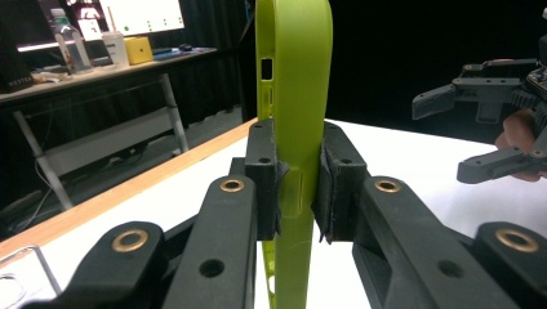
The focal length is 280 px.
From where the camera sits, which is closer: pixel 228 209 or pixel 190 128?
pixel 228 209

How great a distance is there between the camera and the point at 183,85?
227.4 cm

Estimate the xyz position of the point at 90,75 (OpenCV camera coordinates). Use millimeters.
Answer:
(-711, -311, 1083)

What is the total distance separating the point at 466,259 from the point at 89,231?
43.5 centimetres

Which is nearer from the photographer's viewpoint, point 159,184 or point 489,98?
point 489,98

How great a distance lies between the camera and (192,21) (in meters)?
2.16

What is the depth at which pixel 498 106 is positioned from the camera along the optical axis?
0.844 feet

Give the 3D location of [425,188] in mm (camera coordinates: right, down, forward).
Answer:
(208, 46, 382)

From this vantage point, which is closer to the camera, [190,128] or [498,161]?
[498,161]

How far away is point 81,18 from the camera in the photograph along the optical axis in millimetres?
1338

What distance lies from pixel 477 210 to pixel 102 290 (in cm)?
40.1

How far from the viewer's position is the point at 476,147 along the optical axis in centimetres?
46.0

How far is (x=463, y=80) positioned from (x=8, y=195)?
2.01m

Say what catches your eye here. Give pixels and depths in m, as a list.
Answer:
- green phone case (293, 97): 0.073 m

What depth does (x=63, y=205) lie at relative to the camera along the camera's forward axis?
1.44 m

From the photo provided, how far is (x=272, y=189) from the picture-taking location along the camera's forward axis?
0.08 m

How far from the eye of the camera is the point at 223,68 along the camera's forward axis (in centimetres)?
252.8

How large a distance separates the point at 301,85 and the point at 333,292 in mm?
243
